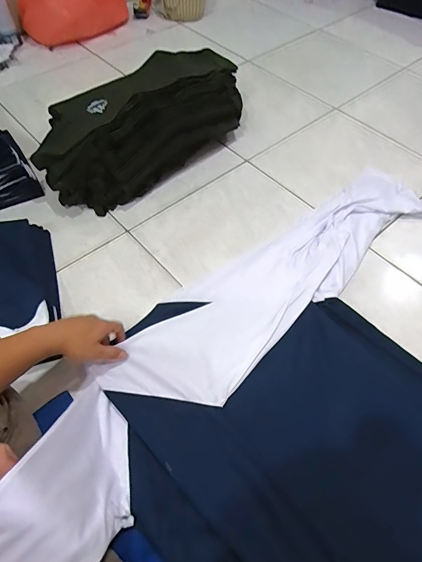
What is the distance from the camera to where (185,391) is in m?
0.65

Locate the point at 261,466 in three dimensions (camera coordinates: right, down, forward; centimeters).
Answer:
(8.2, 29.8, 58.7)

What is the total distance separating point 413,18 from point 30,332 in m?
2.17

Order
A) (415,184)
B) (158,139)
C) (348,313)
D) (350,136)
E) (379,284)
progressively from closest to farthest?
(348,313)
(379,284)
(158,139)
(415,184)
(350,136)

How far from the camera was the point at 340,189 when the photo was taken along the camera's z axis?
0.97m

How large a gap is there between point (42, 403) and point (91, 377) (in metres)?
0.10

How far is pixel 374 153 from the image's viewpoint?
1069 millimetres

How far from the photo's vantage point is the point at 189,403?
24.99 inches

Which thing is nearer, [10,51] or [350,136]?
[350,136]

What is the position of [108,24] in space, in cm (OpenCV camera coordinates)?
(-46.1, -115.6, 164.4)

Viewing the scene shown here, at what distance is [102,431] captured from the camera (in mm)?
596

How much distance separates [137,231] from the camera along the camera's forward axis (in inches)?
35.25

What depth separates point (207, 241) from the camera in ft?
2.90

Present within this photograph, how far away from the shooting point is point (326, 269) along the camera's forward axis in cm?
79.0

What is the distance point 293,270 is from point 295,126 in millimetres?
611

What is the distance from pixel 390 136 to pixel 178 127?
68.1 centimetres

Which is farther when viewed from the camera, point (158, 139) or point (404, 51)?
point (404, 51)

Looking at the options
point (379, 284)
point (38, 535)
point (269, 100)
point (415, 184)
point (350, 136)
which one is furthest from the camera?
point (269, 100)

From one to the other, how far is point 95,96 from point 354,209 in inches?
29.19

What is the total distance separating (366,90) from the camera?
4.318ft

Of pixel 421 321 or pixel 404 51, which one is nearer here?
pixel 421 321

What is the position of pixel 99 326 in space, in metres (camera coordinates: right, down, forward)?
(-0.189, 0.078, 0.621)

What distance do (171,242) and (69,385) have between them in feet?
1.29
